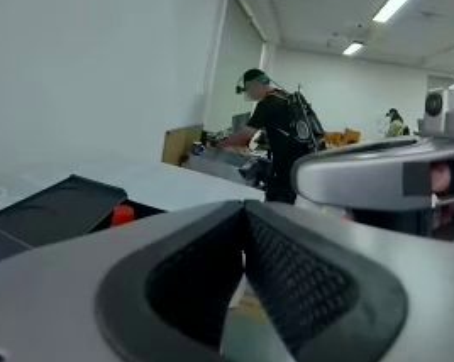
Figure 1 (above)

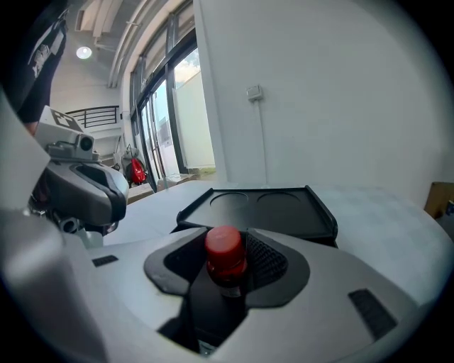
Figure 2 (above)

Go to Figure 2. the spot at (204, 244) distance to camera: 0.08 meters
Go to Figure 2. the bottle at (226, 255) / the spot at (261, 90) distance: 0.76 meters
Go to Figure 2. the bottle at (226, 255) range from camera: 0.07 meters
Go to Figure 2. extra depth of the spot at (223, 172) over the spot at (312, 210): 0.69 meters
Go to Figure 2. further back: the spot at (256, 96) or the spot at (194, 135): the spot at (194, 135)
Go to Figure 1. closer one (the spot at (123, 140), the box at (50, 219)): the box at (50, 219)
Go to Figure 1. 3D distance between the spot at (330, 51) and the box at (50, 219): 4.77 meters
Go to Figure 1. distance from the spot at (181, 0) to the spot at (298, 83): 3.33 meters
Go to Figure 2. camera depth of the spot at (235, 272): 0.07 meters
